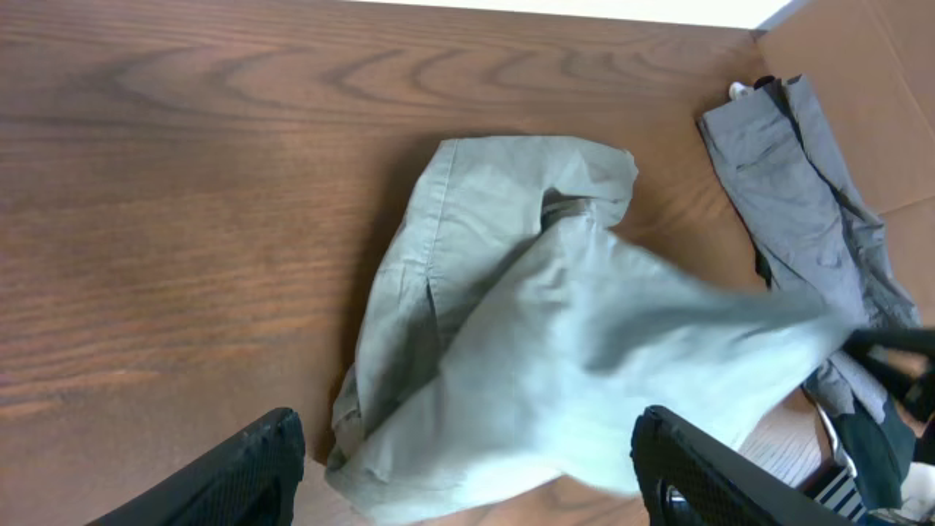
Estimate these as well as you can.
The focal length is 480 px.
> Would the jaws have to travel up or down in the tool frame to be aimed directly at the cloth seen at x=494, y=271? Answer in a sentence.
For pointing at the cloth seen at x=494, y=271, the required vertical shift in the gripper frame is down.
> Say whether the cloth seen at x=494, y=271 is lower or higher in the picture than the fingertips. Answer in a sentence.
The cloth seen at x=494, y=271 is higher in the picture.
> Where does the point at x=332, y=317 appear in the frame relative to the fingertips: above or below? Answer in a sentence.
In the frame, the point at x=332, y=317 is above the fingertips.
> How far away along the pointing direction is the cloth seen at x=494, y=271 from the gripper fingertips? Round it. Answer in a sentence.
Counting only the direction the gripper points, the cloth seen at x=494, y=271 is ahead of the jaw tips by 31 cm.
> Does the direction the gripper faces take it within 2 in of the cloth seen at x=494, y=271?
no
